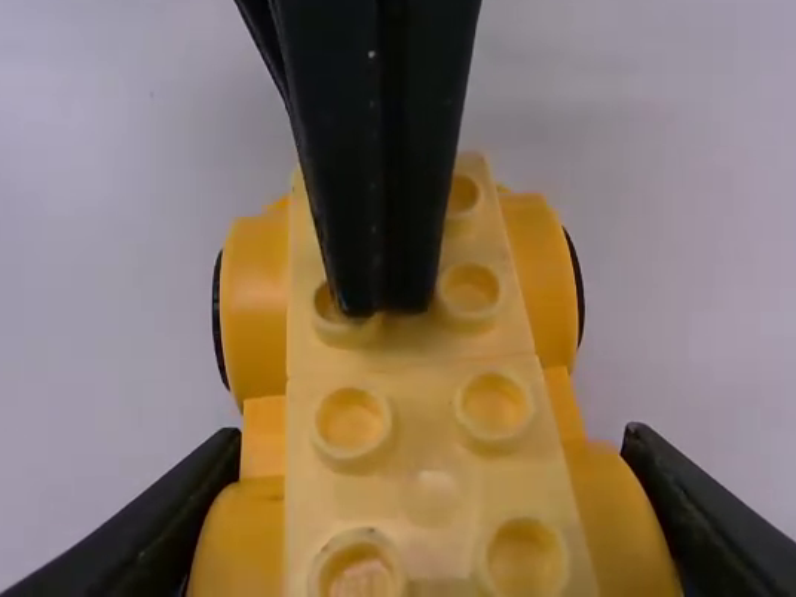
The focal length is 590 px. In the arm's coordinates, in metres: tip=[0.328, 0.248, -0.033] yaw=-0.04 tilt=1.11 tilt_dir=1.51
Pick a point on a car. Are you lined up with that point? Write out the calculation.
Car: pixel (256, 306)
Where the gripper would land, going straight down: (433, 460)
Gap right in the image: about -0.027 m
Gap up in the image: about 0.015 m
Image right, in the arm's axes = (cos(yaw), sin(yaw)) = (cos(-0.04), sin(-0.04)) = (0.999, -0.040)
Image up, in the arm's axes = (-sin(yaw), cos(yaw)) = (0.040, 0.999)
Move = gap right * image right + gap up * image up = -0.027 * (0.999, -0.040) + 0.015 * (0.040, 0.999) = (-0.026, 0.016) m
Goal = tip + move = (0.328, 0.248) + (-0.026, 0.016) = (0.302, 0.264) m
Distance to move = sqrt((-0.026)^2 + 0.016^2) = 0.031 m
Lined up (within 0.02 m)? 0.031 >= 0.02, so no
